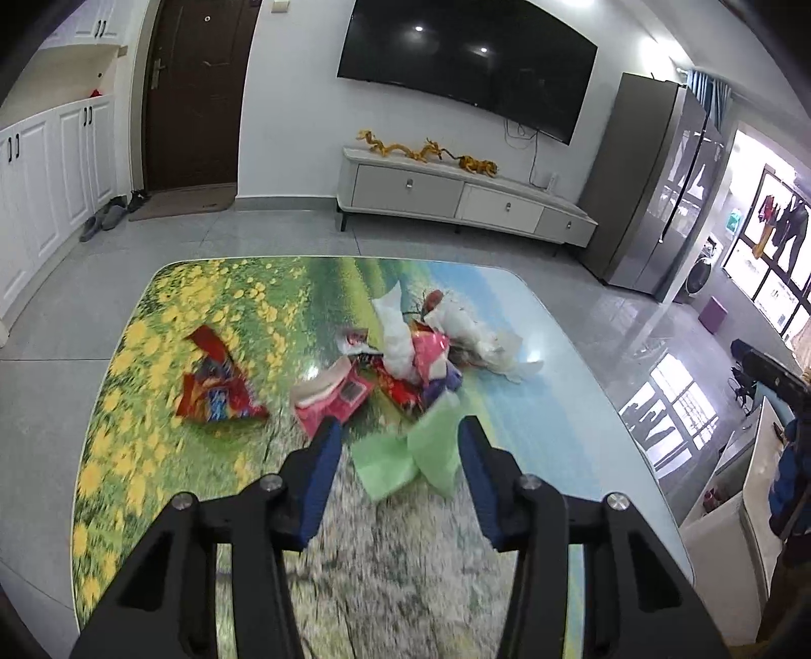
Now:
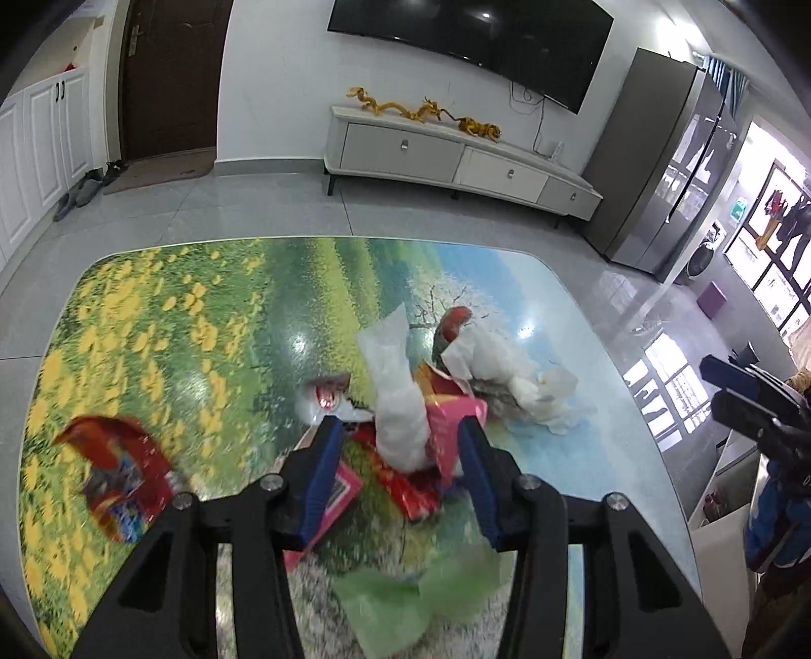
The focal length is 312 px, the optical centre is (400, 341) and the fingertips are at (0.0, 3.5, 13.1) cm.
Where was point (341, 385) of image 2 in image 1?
[362, 337]
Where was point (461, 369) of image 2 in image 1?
[435, 324]
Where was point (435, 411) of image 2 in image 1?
[418, 340]
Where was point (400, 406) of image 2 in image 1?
[395, 332]
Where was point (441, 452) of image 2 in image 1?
[421, 363]
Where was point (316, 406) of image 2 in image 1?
[347, 345]
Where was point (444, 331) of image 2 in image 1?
[426, 307]
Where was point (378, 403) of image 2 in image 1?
[384, 334]
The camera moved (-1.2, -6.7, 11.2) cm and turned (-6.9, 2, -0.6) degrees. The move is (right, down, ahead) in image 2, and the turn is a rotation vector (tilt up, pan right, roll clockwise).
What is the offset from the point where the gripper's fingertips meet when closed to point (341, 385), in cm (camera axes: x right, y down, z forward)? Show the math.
Match in image 1: (362, 337)
Lens distortion: small
Without the rotation = (362, 337) rotated by (6.9, -2, 0.6) degrees = (351, 299)
Disparity in y = 299 − 385 = -86 px
Pixels from centre = 299 − 341 = -42 px
Depth = (focal length × move down − pixels from centre × move ahead) / disparity = (312 × (-6.7) − (-42) × 11.2) / (-86) = (-2090.4 − (-470.4)) / (-86) = -1620 / (-86) = 18.8 cm
Right of the camera = (x − centre x) × depth / focal length = (341 − 400) × 18.8 / 312 = -3.6 cm
Down from the camera = (y − centre y) × depth / focal length = (385 − 341) × 18.8 / 312 = 2.7 cm
Offset = (right, down, depth) − fingertips = (-3.6, 2.7, 18.8) − (0.0, 3.5, 13.1) = (-3.6, -0.8, 5.7) cm
Between the fingers? no
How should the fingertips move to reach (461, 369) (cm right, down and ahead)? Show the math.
Match in image 1: (435, 324)
Lens distortion: small
Without the rotation = (435, 324) rotated by (6.9, -2, 0.6) degrees = (425, 286)
Disparity in y = 286 − 369 = -83 px
Pixels from centre = 286 − 341 = -55 px
Depth = (focal length × move down − pixels from centre × move ahead) / disparity = (312 × (-6.7) − (-55) × 11.2) / (-83) = (-2090.4 − (-616)) / (-83) = -1474.4 / (-83) = 17.8 cm
Right of the camera = (x − centre x) × depth / focal length = (461 − 400) × 17.8 / 312 = 3.5 cm
Down from the camera = (y − centre y) × depth / focal length = (369 − 341) × 17.8 / 312 = 1.6 cm
Offset = (right, down, depth) − fingertips = (3.5, 1.6, 17.8) − (0.0, 3.5, 13.1) = (3.5, -1.9, 4.7) cm
Between the fingers? no
